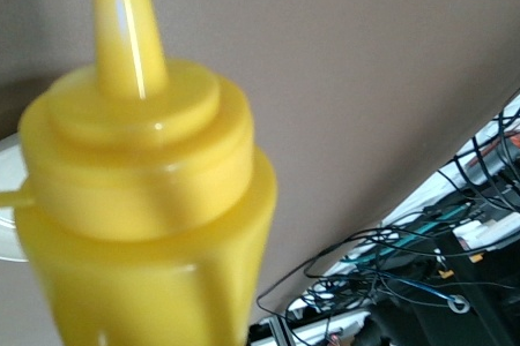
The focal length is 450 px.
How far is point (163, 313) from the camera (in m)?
0.075
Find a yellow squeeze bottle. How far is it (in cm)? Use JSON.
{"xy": [150, 183], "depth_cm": 6.7}
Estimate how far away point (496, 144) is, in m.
0.616
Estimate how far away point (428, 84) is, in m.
0.426
